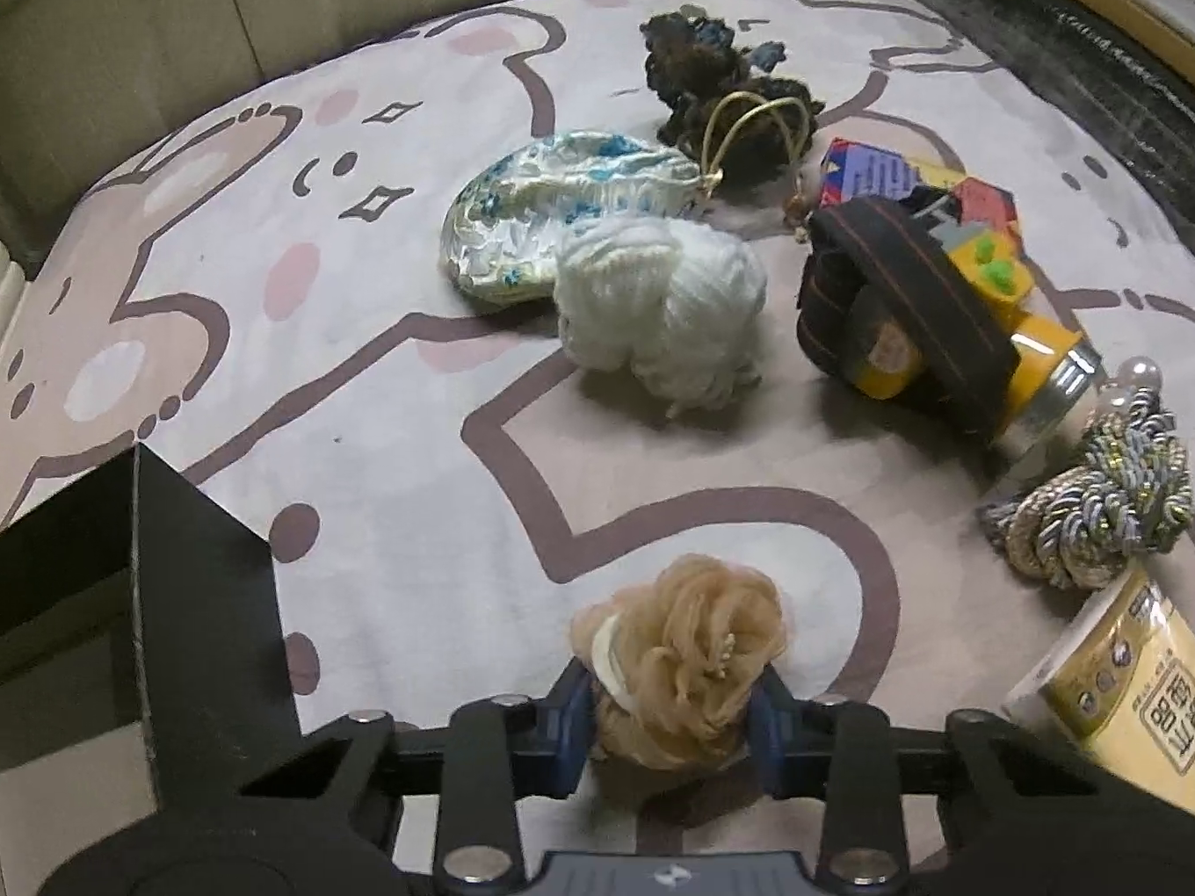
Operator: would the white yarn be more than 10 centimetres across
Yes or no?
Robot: No.
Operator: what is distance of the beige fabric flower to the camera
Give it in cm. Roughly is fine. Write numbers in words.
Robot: Thirteen centimetres.
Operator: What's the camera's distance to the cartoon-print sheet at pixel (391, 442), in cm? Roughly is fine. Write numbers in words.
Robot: Twenty centimetres.
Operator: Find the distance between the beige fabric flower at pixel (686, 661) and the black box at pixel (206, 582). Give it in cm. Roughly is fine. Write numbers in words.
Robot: Thirteen centimetres.
